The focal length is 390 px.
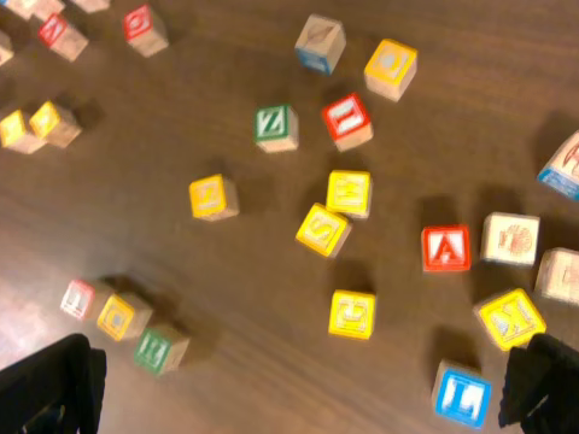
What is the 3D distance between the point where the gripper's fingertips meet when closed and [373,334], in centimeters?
23.7

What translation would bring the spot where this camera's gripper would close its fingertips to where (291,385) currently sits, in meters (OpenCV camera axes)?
(0.003, 0.106, 0.231)

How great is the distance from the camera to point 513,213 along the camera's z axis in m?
0.297

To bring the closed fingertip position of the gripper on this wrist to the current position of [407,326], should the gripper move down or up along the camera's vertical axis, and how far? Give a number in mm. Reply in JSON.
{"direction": "down", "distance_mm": 51}

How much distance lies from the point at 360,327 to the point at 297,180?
0.138 m

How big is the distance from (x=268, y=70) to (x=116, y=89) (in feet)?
0.573

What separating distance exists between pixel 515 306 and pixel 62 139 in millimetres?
451

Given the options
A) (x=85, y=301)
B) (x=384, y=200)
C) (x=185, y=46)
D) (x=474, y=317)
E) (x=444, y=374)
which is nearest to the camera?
(x=444, y=374)

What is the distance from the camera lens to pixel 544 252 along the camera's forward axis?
0.926ft

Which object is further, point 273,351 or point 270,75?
point 270,75

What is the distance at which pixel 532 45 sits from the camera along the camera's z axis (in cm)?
31.4

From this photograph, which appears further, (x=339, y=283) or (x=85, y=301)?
(x=85, y=301)

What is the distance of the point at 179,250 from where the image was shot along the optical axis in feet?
1.226

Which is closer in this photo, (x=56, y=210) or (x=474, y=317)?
(x=474, y=317)

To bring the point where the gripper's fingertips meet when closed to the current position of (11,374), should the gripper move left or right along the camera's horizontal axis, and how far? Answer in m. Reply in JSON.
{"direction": "left", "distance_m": 0.049}

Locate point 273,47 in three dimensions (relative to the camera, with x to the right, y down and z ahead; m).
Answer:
(-0.016, -0.164, 0.378)

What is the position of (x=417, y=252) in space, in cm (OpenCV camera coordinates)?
(10.3, 2.8, 31.4)

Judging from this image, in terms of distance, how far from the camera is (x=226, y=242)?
1.185 feet

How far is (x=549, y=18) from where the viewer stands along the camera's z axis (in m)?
0.313

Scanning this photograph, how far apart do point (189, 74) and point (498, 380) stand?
0.385 meters

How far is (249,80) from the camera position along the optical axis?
37.9 cm

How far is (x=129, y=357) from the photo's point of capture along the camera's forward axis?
1.223ft

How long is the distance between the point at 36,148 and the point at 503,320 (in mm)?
490

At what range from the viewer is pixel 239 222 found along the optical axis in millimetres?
361

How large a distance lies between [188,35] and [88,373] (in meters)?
0.396

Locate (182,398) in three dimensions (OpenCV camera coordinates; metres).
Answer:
(-0.096, 0.164, 0.352)

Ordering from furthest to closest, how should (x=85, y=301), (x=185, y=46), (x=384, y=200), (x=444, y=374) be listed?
(x=185, y=46) → (x=85, y=301) → (x=384, y=200) → (x=444, y=374)
